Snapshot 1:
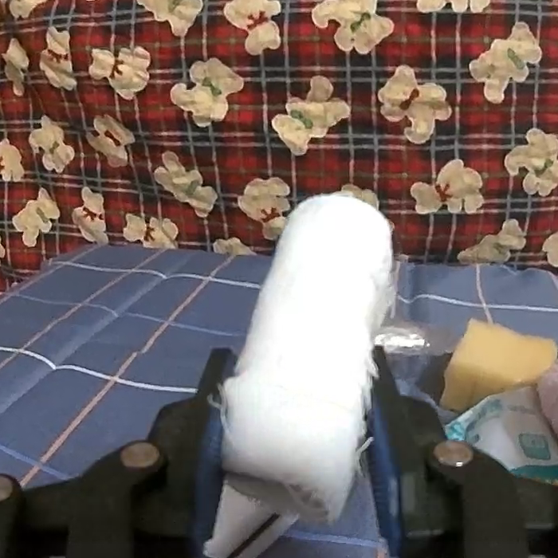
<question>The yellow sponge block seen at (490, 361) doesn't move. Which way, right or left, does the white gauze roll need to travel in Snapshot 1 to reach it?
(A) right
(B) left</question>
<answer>A</answer>
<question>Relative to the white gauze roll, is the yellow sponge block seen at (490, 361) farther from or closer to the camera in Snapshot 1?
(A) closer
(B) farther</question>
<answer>B</answer>
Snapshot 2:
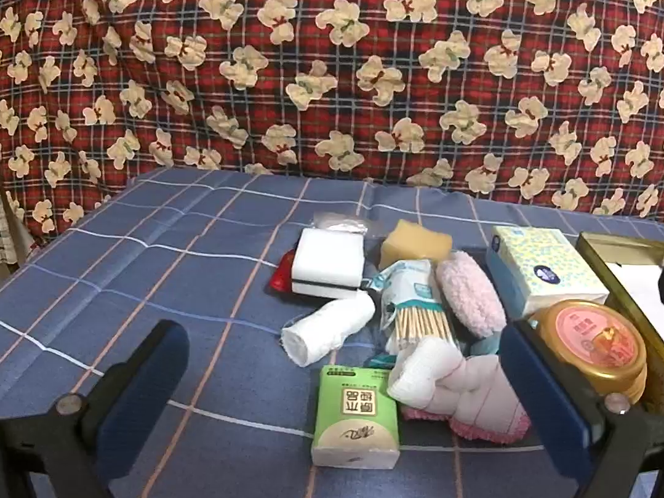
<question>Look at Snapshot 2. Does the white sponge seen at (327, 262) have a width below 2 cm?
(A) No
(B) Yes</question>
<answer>A</answer>
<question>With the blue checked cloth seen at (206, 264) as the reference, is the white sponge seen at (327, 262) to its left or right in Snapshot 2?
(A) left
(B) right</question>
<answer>B</answer>
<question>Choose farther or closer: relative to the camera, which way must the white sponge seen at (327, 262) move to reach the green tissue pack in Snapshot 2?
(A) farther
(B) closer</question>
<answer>B</answer>
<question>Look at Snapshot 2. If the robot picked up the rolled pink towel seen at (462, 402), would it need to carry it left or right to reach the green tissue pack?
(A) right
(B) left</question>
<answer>B</answer>
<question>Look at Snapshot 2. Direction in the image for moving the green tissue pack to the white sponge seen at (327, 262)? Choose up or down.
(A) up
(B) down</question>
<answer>A</answer>
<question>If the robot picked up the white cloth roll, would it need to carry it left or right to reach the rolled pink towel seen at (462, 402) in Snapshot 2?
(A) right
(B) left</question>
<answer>A</answer>
